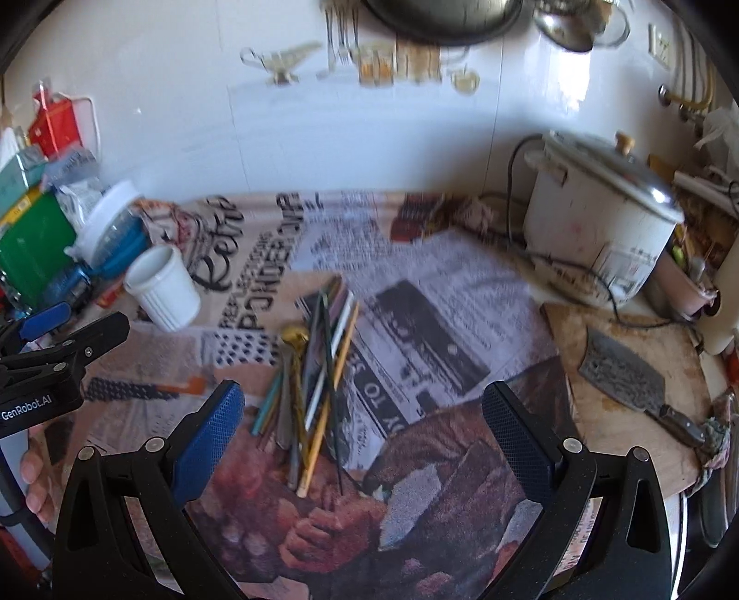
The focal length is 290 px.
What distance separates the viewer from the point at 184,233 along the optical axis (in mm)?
507

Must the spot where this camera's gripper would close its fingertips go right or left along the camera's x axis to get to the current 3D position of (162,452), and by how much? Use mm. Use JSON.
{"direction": "left", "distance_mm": 60}

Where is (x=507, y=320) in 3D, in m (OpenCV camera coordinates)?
(0.192, 0.020, 0.339)

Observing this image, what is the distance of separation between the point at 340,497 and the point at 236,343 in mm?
218

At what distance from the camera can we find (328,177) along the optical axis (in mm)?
469

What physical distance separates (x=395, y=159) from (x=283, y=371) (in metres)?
0.377

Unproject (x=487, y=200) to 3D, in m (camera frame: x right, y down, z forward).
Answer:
(0.228, -0.189, 0.455)

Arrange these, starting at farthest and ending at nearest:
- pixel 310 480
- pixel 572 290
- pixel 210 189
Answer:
pixel 210 189 → pixel 572 290 → pixel 310 480

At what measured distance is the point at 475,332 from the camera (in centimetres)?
32.9

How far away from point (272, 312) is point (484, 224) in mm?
354

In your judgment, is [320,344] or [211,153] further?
[211,153]

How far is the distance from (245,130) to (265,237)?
0.653 feet

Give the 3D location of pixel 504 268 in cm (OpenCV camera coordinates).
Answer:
(22.5, -5.8, 40.6)

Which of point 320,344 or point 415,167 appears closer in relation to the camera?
point 320,344

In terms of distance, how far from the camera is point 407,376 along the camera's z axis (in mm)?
297

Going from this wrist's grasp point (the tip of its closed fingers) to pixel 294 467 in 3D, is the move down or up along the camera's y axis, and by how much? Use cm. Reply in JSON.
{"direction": "down", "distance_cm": 11.4}

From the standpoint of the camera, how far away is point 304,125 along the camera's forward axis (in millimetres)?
396

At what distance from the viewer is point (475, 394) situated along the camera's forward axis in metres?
0.277

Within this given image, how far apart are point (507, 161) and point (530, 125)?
0.087m

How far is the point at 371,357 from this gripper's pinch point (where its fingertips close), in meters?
0.185

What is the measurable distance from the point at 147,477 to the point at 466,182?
0.547m

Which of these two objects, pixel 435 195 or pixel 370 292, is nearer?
pixel 370 292

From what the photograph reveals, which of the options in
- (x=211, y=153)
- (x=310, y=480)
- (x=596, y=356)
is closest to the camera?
(x=310, y=480)

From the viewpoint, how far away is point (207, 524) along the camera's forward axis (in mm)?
185

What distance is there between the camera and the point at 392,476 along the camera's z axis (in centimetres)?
22.7

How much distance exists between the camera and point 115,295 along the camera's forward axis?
0.396 metres

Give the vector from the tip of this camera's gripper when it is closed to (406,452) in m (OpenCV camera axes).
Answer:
(0.042, 0.103, 0.113)
